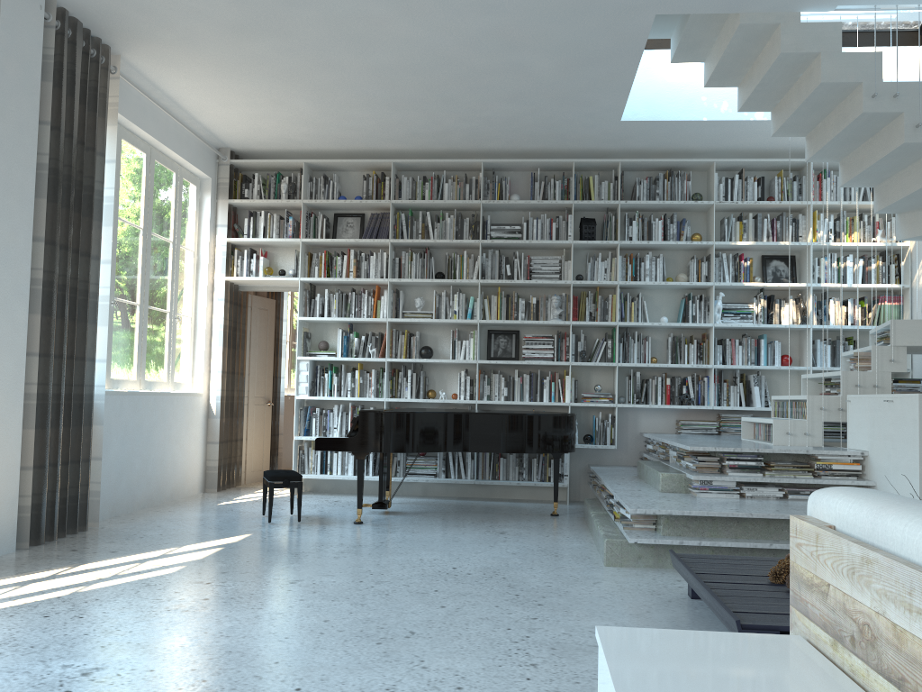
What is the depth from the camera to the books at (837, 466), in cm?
515.9
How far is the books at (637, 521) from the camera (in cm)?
475.9
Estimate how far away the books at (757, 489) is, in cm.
509.4
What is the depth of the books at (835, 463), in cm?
515.3
